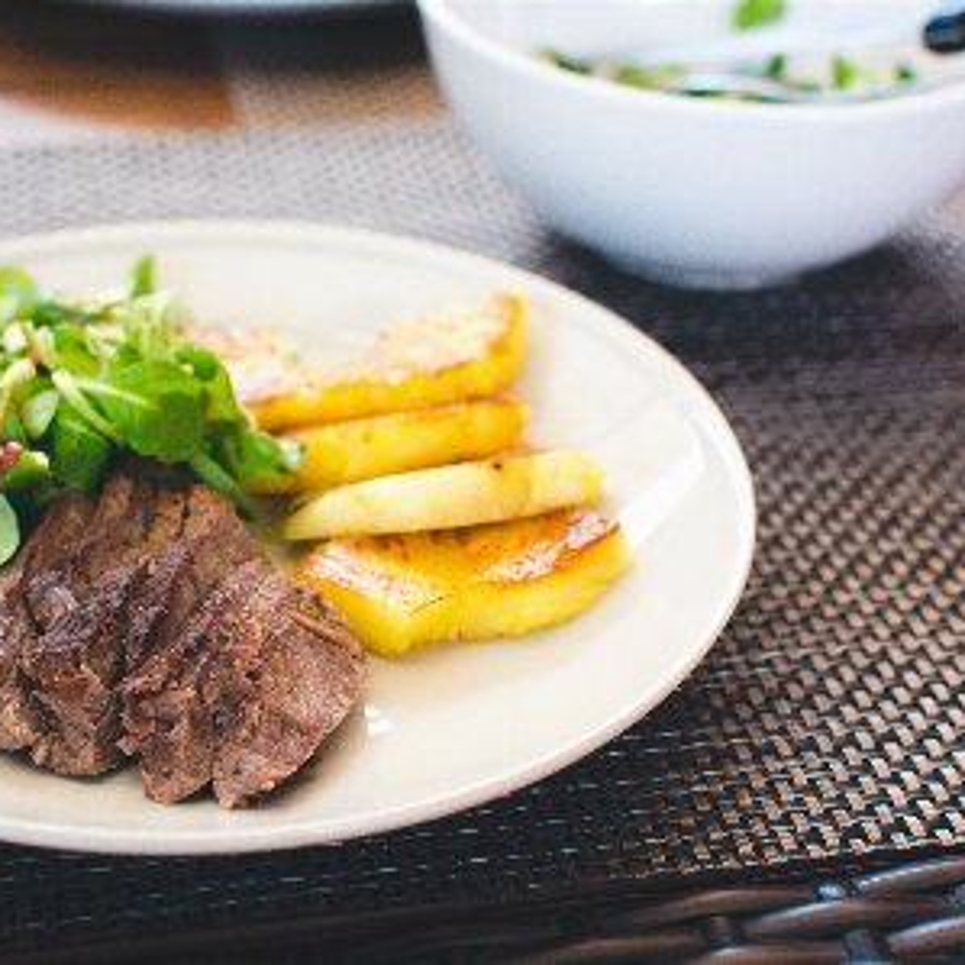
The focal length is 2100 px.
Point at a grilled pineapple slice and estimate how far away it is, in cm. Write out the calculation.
Location: (469, 579)
Edges: (298, 576), (630, 559)
Apparent span = √((630 - 298)² + (576 - 559)²) = 332 px
Actual span ≈ 8.3 cm
Depth = focal length · actual span / apparent span = 2100 · 8.3 / 332 = 52.5 cm
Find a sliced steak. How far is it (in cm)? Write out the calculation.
Location: (130, 621)
Edges: (37, 760), (214, 495)
Apparent span = √((214 - 37)² + (760 - 495)²) = 319 px
Actual span ≈ 7.4 cm
Depth = focal length · actual span / apparent span = 2100 · 7.4 / 319 = 48.7 cm
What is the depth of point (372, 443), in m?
0.560
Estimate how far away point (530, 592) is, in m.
0.517
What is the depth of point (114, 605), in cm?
48.7
